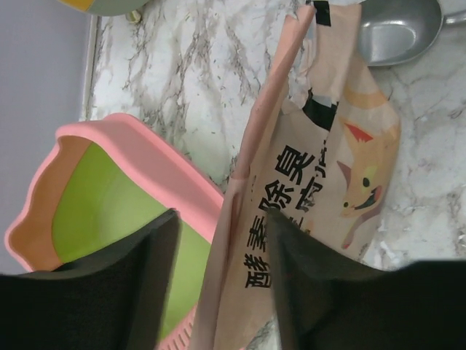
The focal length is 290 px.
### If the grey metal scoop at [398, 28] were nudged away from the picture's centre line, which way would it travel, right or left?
right

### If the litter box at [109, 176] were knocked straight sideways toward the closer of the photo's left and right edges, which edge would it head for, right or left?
left

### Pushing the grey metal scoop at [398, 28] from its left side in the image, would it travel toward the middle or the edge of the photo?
the edge

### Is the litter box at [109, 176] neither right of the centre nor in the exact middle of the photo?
yes

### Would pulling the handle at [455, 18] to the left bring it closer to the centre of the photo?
yes

